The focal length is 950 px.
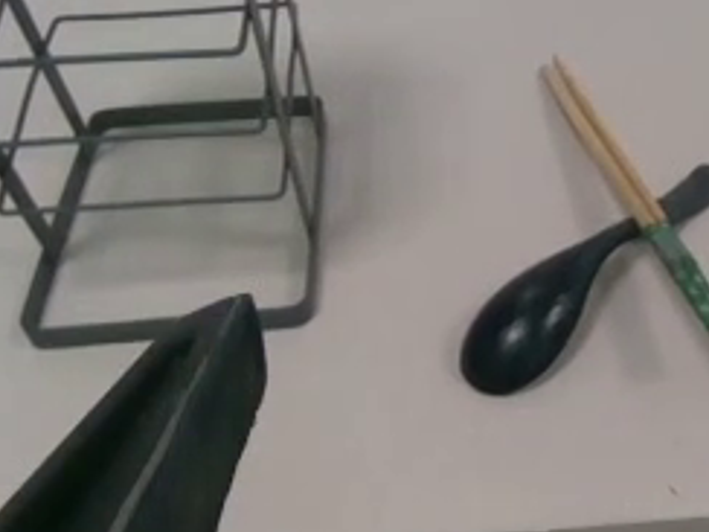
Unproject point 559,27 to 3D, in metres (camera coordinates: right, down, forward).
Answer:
(0.117, -0.137, 0.550)

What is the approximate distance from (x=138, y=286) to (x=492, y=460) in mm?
178

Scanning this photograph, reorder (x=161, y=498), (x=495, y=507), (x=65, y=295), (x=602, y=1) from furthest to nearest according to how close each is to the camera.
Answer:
(x=602, y=1) → (x=65, y=295) → (x=495, y=507) → (x=161, y=498)

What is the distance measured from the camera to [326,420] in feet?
1.206

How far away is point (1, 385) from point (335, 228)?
0.492 ft

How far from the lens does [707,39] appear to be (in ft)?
1.722

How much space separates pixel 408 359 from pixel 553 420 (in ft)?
0.214

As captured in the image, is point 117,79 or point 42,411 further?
point 117,79

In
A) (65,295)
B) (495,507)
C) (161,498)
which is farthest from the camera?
(65,295)

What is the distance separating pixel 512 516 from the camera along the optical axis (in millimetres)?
324

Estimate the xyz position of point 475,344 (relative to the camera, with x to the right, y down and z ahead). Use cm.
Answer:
(4.5, 3.0, 35.8)

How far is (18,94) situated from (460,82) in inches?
9.06

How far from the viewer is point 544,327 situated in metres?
0.354

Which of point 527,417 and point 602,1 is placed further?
point 602,1

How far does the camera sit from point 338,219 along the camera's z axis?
1.470 feet

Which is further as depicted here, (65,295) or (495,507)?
(65,295)

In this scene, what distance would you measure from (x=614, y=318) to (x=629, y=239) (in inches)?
1.32

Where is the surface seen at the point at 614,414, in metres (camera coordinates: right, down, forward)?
(0.097, 0.056, 0.348)

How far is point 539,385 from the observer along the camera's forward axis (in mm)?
363

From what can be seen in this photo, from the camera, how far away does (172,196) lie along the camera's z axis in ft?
1.554

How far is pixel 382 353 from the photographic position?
0.387m

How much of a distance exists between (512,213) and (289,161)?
0.348 ft

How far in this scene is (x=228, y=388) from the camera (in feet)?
0.391
